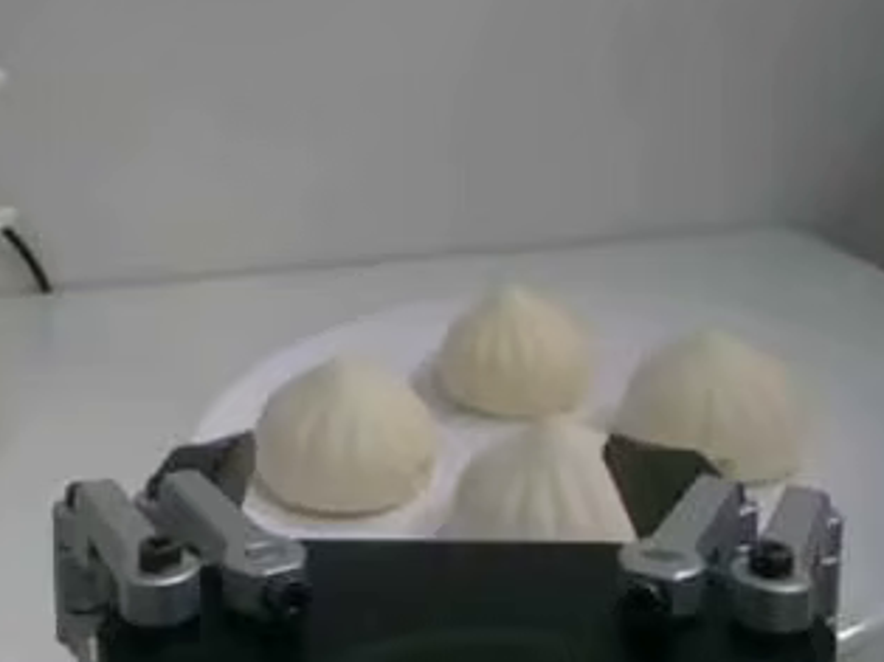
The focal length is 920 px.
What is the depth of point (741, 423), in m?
0.366
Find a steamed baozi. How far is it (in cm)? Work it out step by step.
Location: (344, 429)
Edges: (346, 359), (346, 514)
Apparent size = 514 - 359 = 155 px
Actual size ≈ 6.1 cm
Distance from the camera = focal length · actual size / apparent size = 920 · 6.1 / 155 = 36.2 cm
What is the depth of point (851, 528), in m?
0.342
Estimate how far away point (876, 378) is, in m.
0.425
